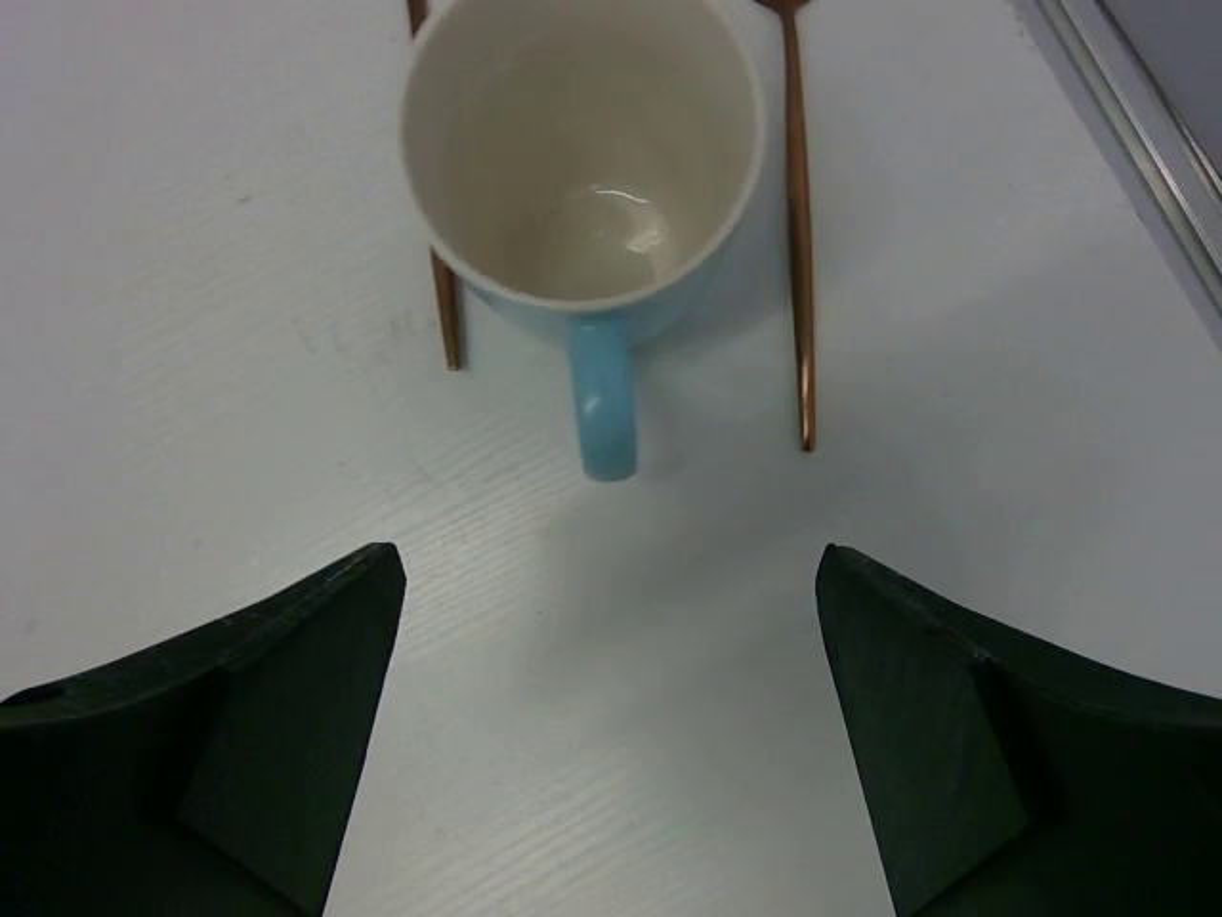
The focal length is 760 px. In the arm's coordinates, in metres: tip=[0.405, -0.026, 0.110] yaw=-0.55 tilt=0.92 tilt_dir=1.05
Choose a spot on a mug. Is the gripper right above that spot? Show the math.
Mug: at (583, 134)
Spot straight below the gripper: (622, 538)
Gap right in the image ≈ -0.009 m
Gap up in the image ≈ 0.114 m
Image right, in the arm's axes = (cos(yaw), sin(yaw)) = (cos(-0.55), sin(-0.55)) = (0.853, -0.523)
Image up, in the arm's axes = (-sin(yaw), cos(yaw)) = (0.523, 0.853)
Move = gap right · image right + gap up · image up = -0.009 · (0.853, -0.523) + 0.114 · (0.523, 0.853) = (0.052, 0.102) m
Goal = tip + move = (0.405, -0.026) + (0.052, 0.102) = (0.457, 0.076) m
Length of the move = √(0.052² + 0.102²) = 0.114 m
Lined up (within 0.02 m)? 0.114 ≥ 0.02, so no
